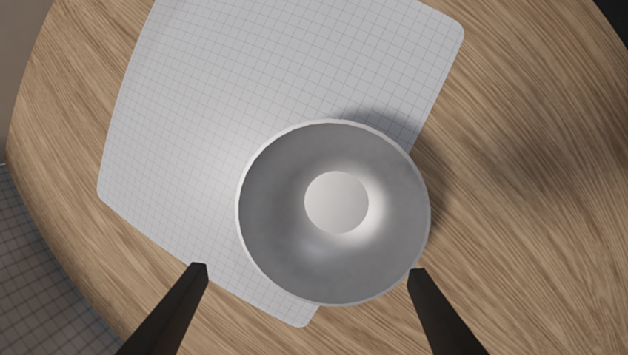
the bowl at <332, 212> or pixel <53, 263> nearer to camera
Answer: The bowl at <332, 212>
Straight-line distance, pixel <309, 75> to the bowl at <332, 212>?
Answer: Around 135 mm
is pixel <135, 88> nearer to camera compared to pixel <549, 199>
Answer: No
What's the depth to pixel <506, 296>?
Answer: Around 269 mm
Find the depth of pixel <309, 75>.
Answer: Around 267 mm
